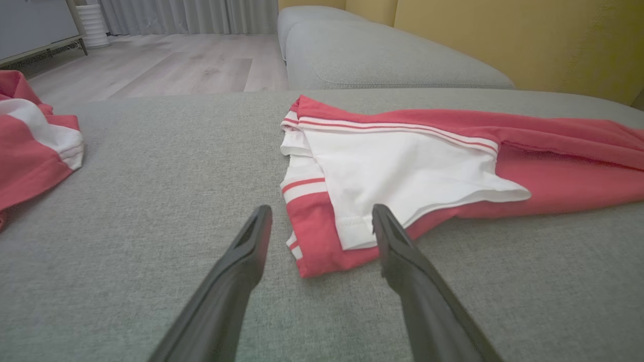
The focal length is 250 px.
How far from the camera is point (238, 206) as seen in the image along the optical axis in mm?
173

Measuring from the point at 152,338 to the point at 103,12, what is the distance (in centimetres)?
416.1

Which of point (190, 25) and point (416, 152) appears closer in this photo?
point (416, 152)

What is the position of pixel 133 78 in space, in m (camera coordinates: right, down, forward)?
(-1.219, -0.662, 1.614)

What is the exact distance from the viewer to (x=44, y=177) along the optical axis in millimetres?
178

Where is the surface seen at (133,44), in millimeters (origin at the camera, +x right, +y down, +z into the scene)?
(-1891, -1370, 2499)

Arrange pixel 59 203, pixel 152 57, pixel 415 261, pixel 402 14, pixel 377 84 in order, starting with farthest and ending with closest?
pixel 152 57
pixel 402 14
pixel 377 84
pixel 59 203
pixel 415 261

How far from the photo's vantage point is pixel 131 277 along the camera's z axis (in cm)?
13.2

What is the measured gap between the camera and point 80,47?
7.503ft

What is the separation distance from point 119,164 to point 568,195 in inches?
13.80

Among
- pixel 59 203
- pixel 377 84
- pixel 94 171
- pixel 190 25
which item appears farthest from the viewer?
pixel 190 25

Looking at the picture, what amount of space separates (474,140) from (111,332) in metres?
0.262

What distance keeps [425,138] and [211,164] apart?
175 mm

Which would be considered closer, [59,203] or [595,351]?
[595,351]

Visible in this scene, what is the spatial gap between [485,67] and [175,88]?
1.552 m

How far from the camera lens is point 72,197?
176mm

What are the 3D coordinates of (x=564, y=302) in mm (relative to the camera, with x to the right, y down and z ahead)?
(136, 68, 133)

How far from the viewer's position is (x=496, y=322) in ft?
0.408

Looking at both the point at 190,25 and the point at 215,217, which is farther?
the point at 190,25

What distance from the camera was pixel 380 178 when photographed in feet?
0.564

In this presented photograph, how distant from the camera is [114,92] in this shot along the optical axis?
55.39 inches

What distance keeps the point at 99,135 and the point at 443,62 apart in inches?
28.34

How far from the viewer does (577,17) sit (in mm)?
544
